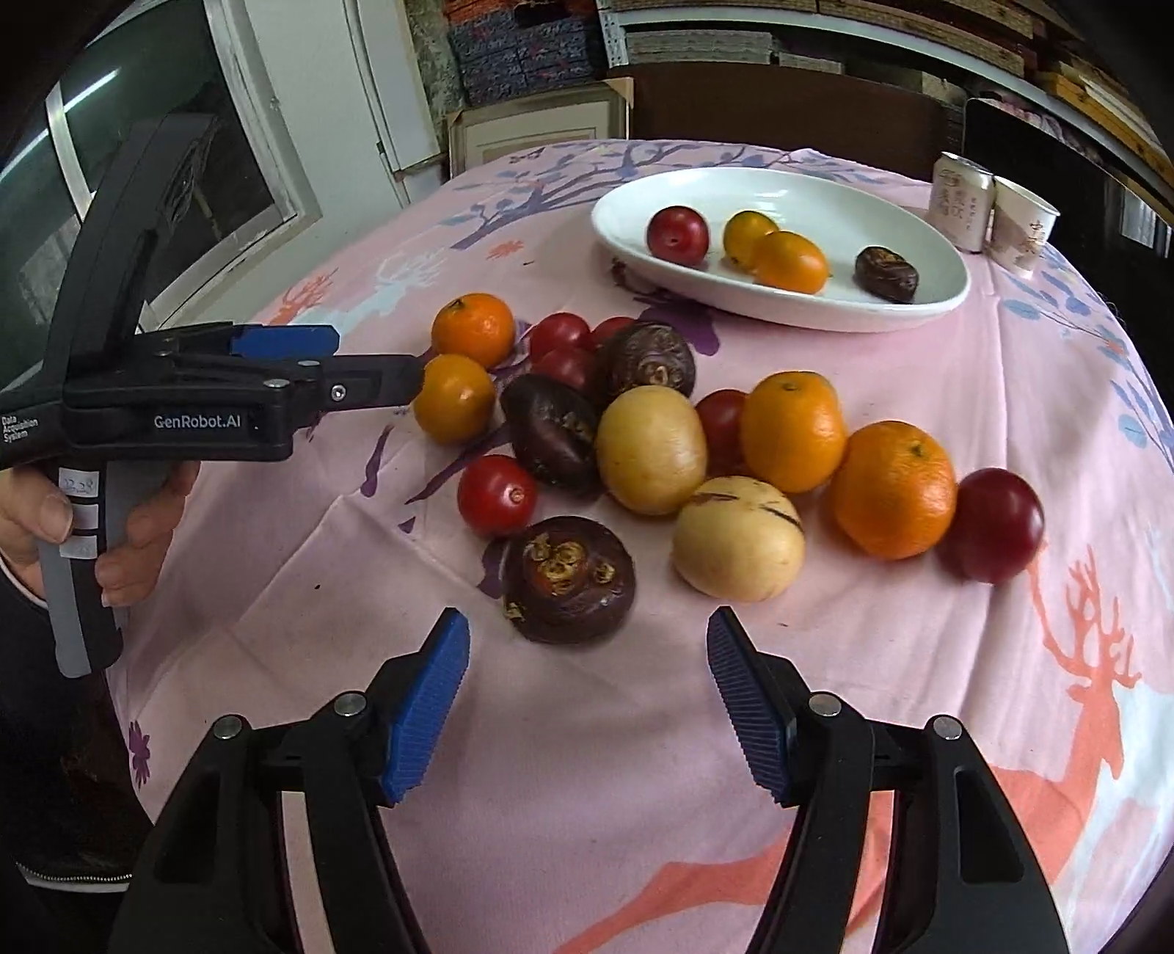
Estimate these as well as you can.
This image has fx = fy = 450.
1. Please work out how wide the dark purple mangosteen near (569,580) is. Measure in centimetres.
About 4 centimetres
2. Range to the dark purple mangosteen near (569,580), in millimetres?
About 129 millimetres
